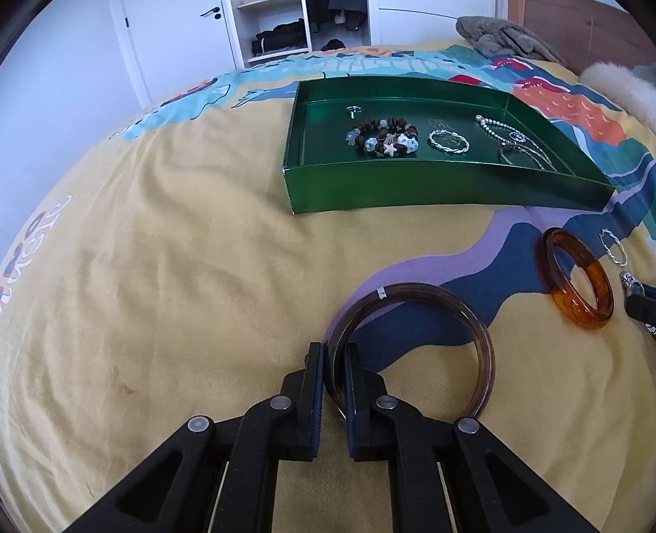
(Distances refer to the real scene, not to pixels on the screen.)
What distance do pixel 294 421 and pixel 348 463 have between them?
0.123 ft

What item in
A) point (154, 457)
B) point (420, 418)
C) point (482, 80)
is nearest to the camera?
point (154, 457)

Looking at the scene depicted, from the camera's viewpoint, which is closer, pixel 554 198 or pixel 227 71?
pixel 554 198

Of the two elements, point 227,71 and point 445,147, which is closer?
point 445,147

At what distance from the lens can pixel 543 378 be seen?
3.46 inches

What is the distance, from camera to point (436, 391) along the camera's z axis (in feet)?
0.318

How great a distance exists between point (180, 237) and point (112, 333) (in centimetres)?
8.3

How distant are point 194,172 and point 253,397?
210 millimetres

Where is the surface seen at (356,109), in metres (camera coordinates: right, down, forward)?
(0.032, -0.179, 0.263)

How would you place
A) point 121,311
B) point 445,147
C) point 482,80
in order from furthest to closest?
1. point 482,80
2. point 445,147
3. point 121,311

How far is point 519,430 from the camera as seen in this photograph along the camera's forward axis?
78 mm

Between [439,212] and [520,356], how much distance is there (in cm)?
9.8

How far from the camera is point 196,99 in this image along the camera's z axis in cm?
45.6

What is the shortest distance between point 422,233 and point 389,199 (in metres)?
0.030

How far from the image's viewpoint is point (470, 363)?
0.101m

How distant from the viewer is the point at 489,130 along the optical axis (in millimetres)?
224

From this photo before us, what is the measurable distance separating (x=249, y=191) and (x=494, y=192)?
17.5 centimetres

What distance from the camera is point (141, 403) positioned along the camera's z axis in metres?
0.100

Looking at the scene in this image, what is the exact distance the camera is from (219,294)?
0.453 ft

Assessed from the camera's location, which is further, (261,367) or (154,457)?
(261,367)

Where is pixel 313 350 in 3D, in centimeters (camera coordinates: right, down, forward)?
(-0.6, 3.4, 10.6)

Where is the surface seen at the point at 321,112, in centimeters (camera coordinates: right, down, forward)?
(-0.8, -17.4, 26.6)

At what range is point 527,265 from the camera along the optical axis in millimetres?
122
